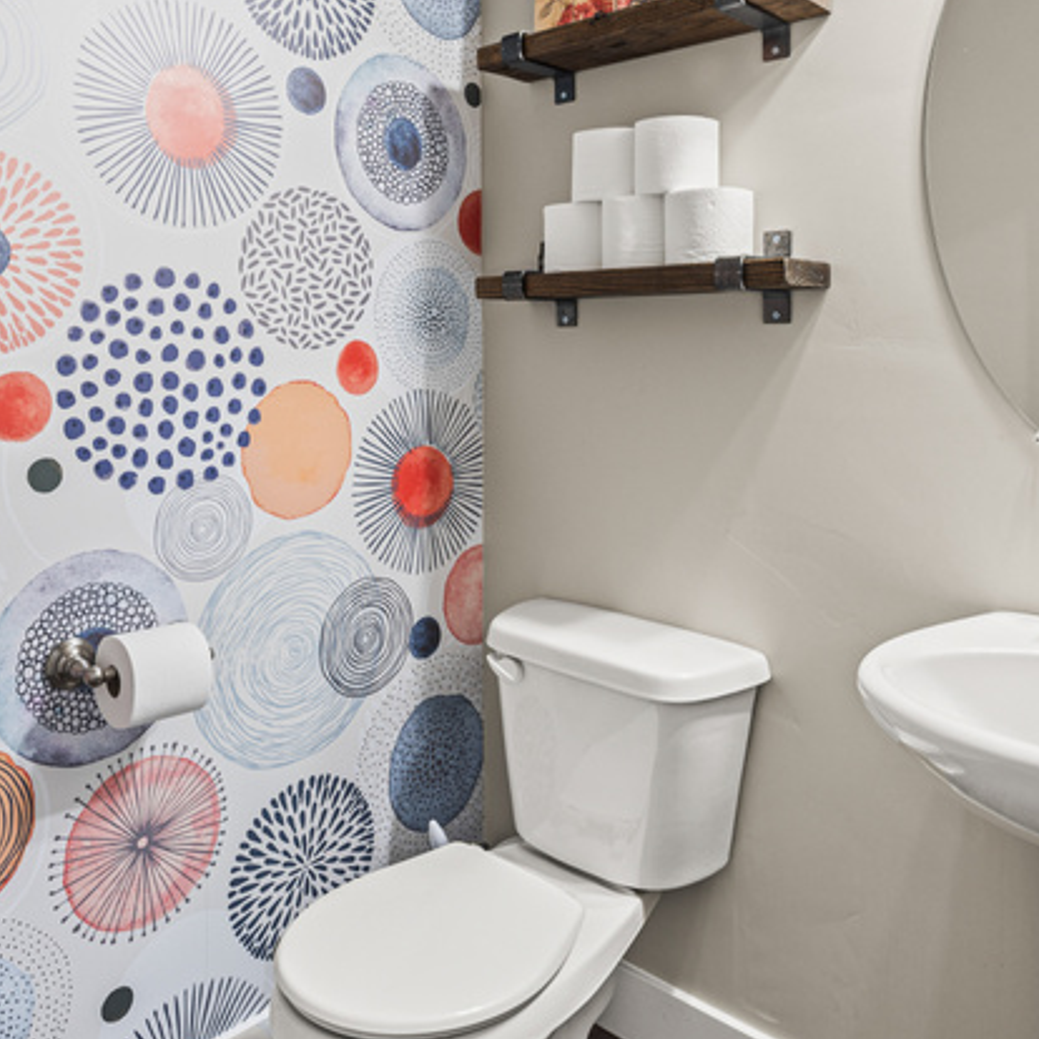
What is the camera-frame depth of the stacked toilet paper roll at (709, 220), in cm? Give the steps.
Edges: (664, 225), (754, 225)
Actual size parallel to the image plane: about 13.3 cm
Size in pixels = 754 - 664 = 90 px
Focal length: about 1080 px
Depth = focal length * actual size / size in pixels = 1080 * 13.3 / 90 = 159.6 cm
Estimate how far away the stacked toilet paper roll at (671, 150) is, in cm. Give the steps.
Edges: (633, 155), (719, 155)
Actual size parallel to the image plane: about 13.0 cm
Size in pixels = 719 - 633 = 86 px
Depth = focal length * actual size / size in pixels = 1080 * 13.0 / 86 = 163.3 cm
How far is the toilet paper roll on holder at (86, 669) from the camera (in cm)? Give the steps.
Edges: (43, 672), (211, 654)
Actual size parallel to the image plane: about 22.6 cm
Size in pixels = sqrt((211 - 43)^2 + (672 - 654)^2) = 169 px
Depth = focal length * actual size / size in pixels = 1080 * 22.6 / 169 = 144.4 cm
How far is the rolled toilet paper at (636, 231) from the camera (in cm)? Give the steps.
Edges: (632, 193), (632, 267)
Actual size parallel to the image plane: about 11.3 cm
Size in pixels = 267 - 193 = 74 px
Depth = focal length * actual size / size in pixels = 1080 * 11.3 / 74 = 164.9 cm
